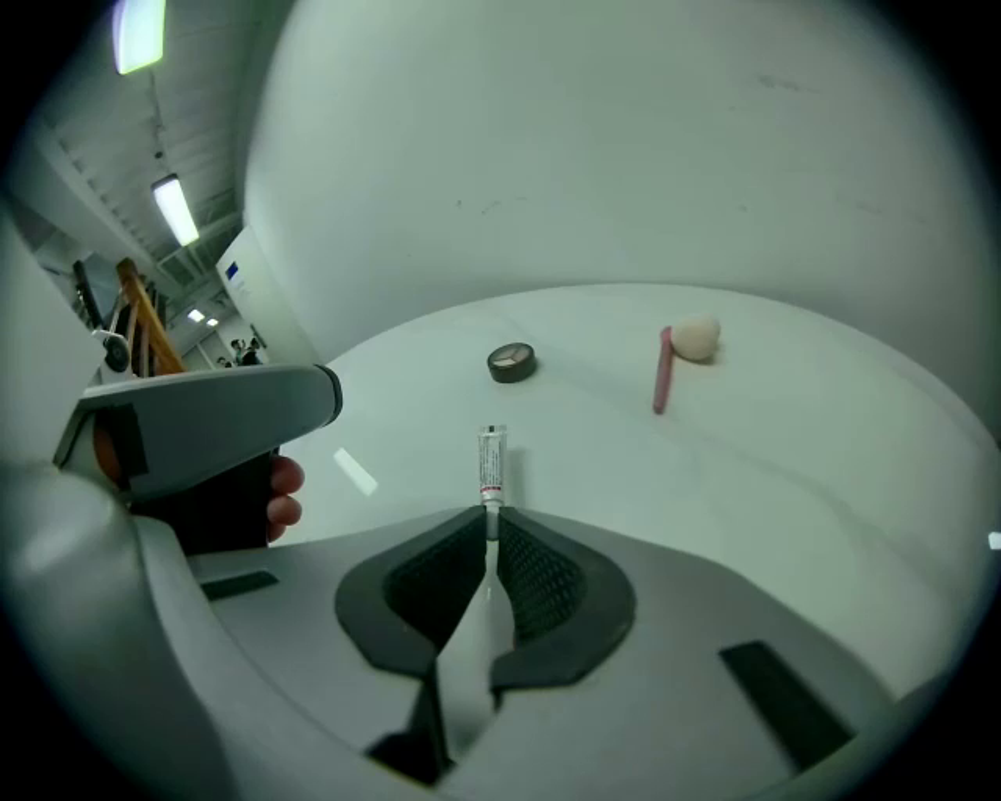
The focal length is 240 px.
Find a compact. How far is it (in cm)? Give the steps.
Location: (510, 363)
Opposite edges: (489, 371), (534, 356)
Apparent size = √((534 − 489)² + (371 − 356)²) = 47 px
Real size ≈ 4.6 cm
Depth = focal length × real size ÷ apparent size = 240 × 4.6 ÷ 47 = 23.5 cm
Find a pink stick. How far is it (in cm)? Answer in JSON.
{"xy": [665, 371], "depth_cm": 18.0}
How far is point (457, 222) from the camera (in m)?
0.466
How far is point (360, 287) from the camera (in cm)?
86.4
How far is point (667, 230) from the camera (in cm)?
27.2
